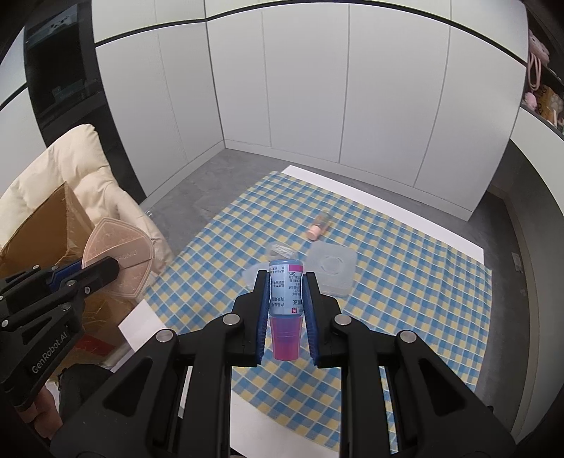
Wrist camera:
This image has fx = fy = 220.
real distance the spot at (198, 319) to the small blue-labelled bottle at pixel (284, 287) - 25cm
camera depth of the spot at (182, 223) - 107cm
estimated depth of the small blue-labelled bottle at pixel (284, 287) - 11cm
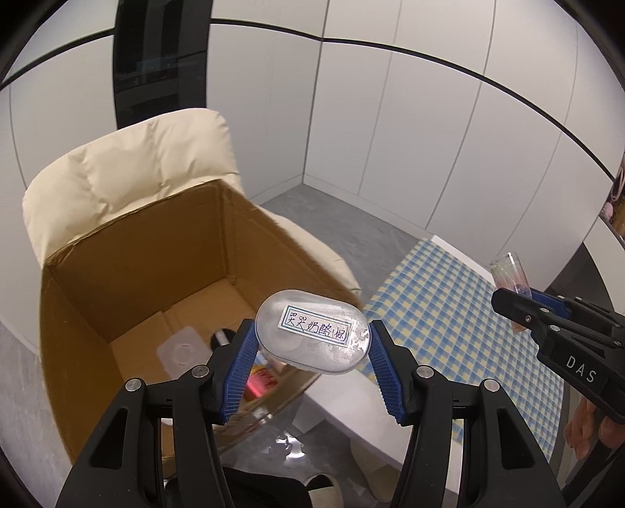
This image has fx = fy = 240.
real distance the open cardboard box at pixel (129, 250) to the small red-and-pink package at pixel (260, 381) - 26cm
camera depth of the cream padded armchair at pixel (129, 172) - 36cm
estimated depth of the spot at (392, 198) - 132cm
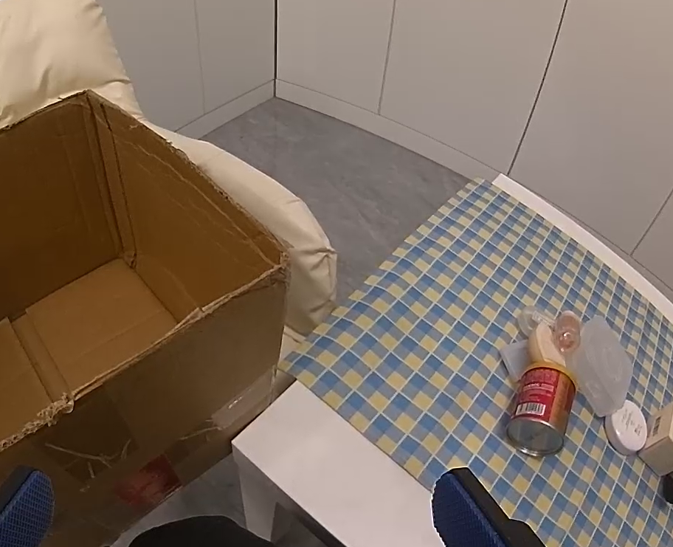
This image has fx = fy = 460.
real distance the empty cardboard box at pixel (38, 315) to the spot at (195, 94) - 108cm
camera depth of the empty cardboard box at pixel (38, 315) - 41cm
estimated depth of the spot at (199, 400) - 25cm
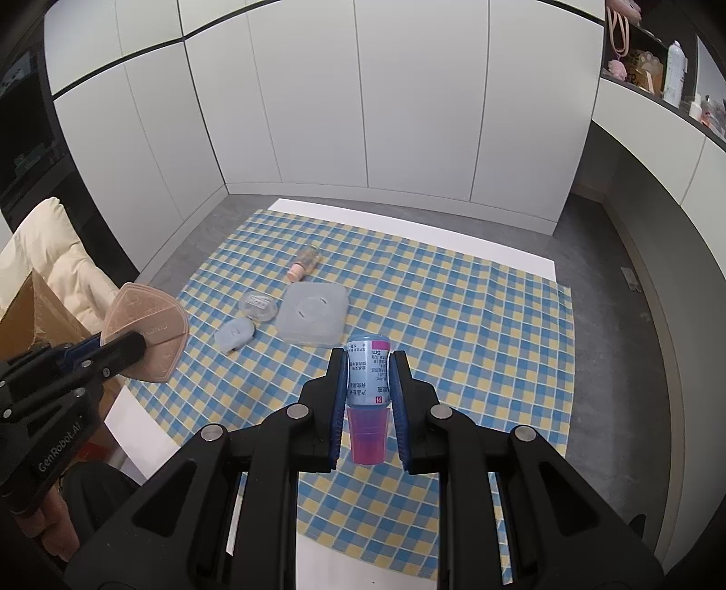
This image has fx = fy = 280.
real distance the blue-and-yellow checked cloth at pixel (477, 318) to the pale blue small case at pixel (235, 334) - 31cm
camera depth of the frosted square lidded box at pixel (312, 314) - 32cm
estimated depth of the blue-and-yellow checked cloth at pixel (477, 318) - 34cm
